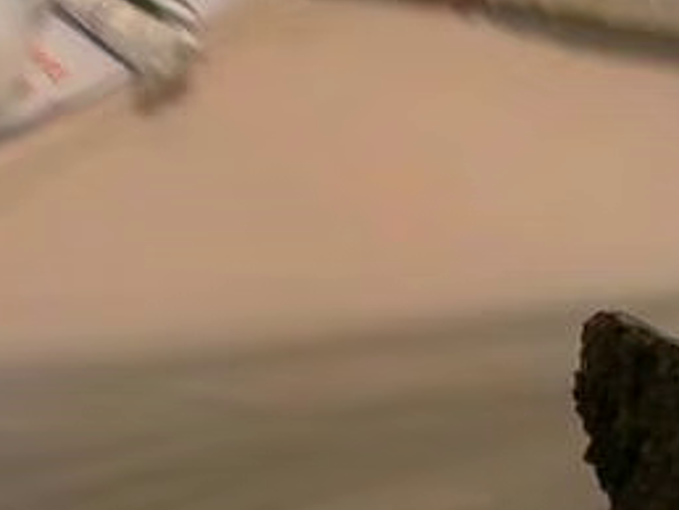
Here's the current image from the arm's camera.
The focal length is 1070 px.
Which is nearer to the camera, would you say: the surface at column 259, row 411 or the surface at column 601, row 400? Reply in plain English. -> From the camera's viewpoint, the closer of the surface at column 259, row 411 and the surface at column 601, row 400 is the surface at column 601, row 400.
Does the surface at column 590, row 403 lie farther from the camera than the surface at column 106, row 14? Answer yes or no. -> no
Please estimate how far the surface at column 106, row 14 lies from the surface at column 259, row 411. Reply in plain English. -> The estimated distance from the surface at column 259, row 411 to the surface at column 106, row 14 is 16.9 cm.
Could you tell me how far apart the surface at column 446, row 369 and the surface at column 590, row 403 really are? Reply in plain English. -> In the real scene, the surface at column 446, row 369 and the surface at column 590, row 403 are separated by 32.1 cm, point to point.
